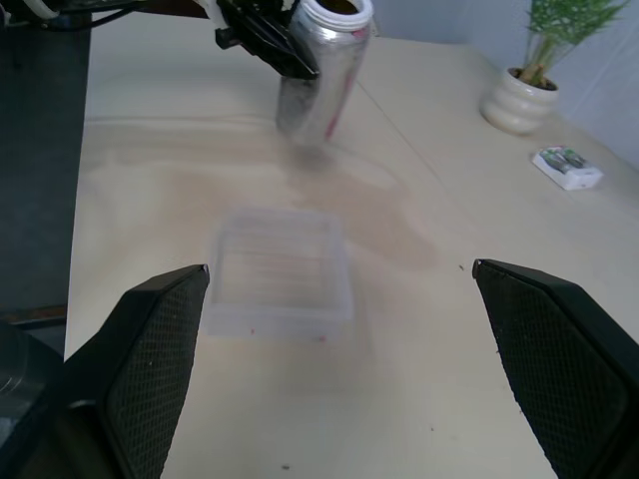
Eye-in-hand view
What depth does the camera see the spot at pixel [604, 69] at in inches? Just the number.
25.9

How much distance separates the camera from the spot at pixel [157, 159] in inches? Just the number.
15.9

Which object has the greater depth, the spot at pixel [327, 337] or the spot at pixel [317, 251]?
spot at pixel [317, 251]

